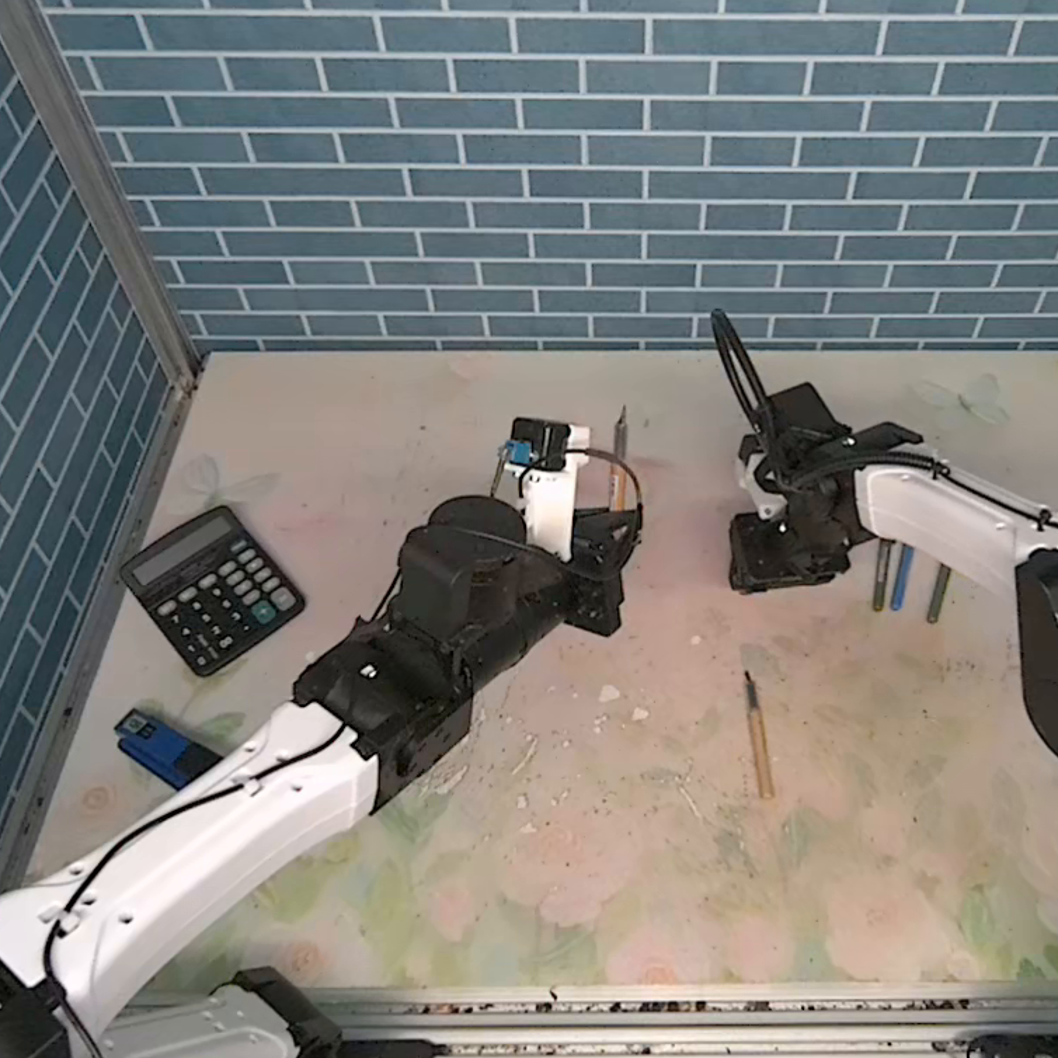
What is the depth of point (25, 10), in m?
0.917
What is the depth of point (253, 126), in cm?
103.2
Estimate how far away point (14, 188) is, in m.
0.941
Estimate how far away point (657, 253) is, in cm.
114.9
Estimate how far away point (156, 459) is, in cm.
120.0
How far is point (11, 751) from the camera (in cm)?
93.7
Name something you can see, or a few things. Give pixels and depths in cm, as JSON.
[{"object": "tan pen", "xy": [754, 709], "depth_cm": 95.0}, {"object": "blue stapler", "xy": [143, 738], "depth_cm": 90.0}, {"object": "black desk calculator", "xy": [208, 585], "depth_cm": 100.7}]
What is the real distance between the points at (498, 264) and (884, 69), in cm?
45.8
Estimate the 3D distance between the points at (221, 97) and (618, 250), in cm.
42.6
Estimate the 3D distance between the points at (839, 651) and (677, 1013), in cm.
34.8
